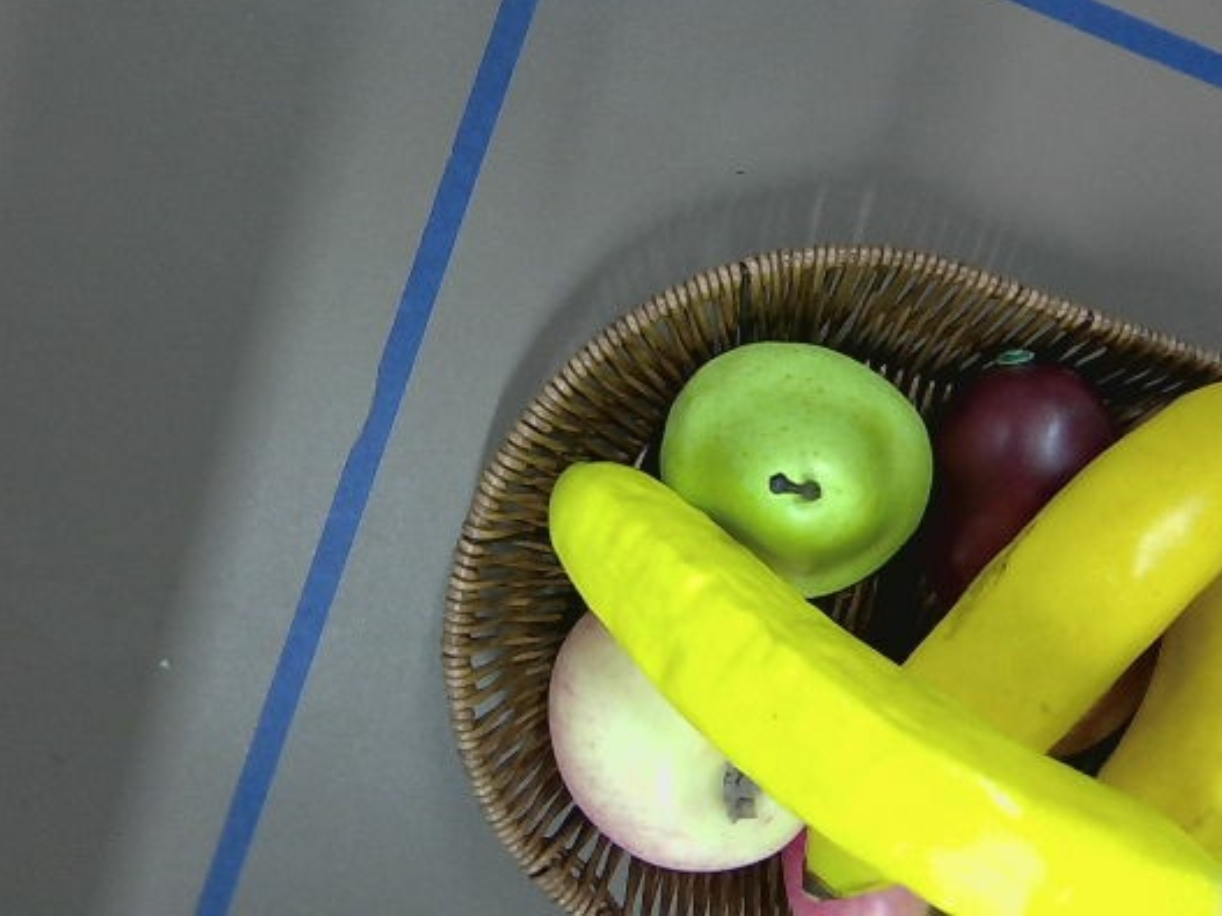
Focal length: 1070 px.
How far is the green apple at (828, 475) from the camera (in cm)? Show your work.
Real size ~ 7.2 cm
Edges: (697, 369), (907, 538)
Apparent size = sqrt((907 - 697)**2 + (538 - 369)**2) = 270 px
Depth = focal length * real size / apparent size = 1070 * 7.2 / 270 = 28.5 cm
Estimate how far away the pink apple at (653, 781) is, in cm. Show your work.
Real size ~ 6.9 cm
Edges: (553, 680), (738, 866)
Apparent size = sqrt((738 - 553)**2 + (866 - 680)**2) = 262 px
Depth = focal length * real size / apparent size = 1070 * 6.9 / 262 = 28.2 cm
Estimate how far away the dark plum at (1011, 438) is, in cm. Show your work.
Real size ~ 5.6 cm
Edges: (936, 514), (1077, 373)
Apparent size = sqrt((1077 - 936)**2 + (514 - 373)**2) = 199 px
Depth = focal length * real size / apparent size = 1070 * 5.6 / 199 = 30.1 cm
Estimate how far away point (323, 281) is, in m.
0.328
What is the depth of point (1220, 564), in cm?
25.3
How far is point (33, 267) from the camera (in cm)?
31.9
